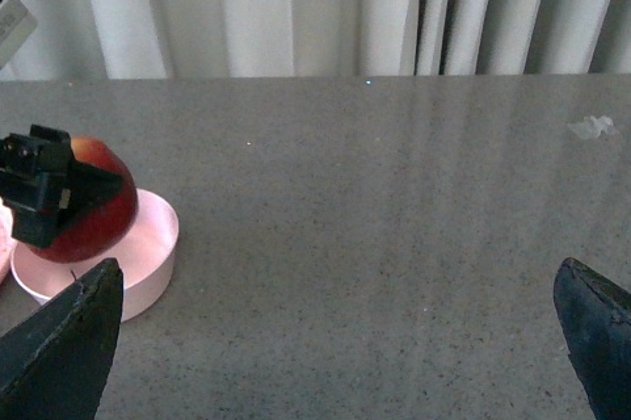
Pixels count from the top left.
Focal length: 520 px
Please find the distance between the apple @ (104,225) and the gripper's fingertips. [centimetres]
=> Roughly 28.5 cm
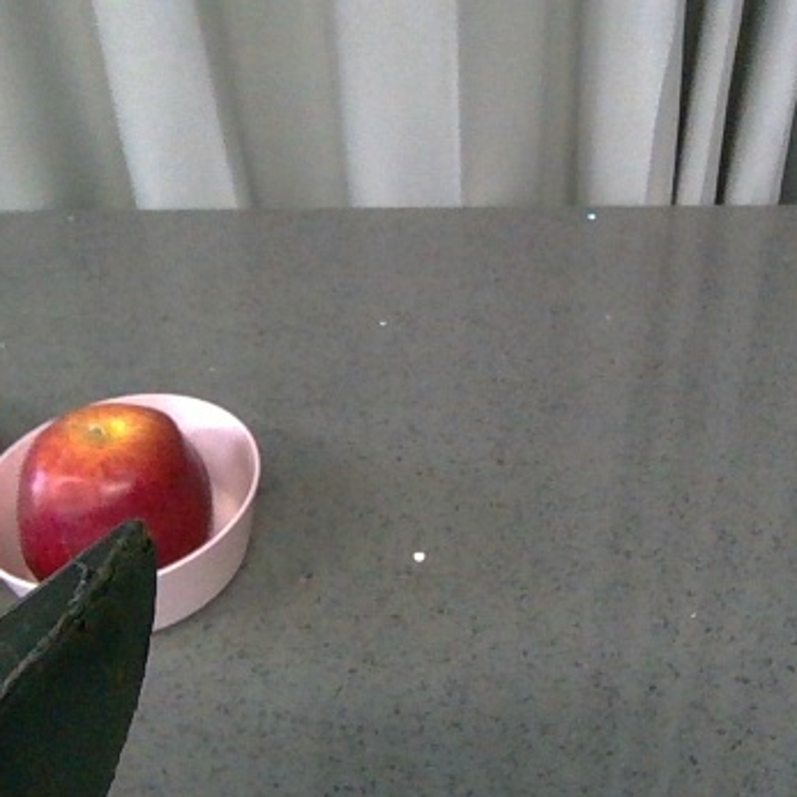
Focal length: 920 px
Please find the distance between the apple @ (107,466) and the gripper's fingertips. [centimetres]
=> Roughly 29.7 cm
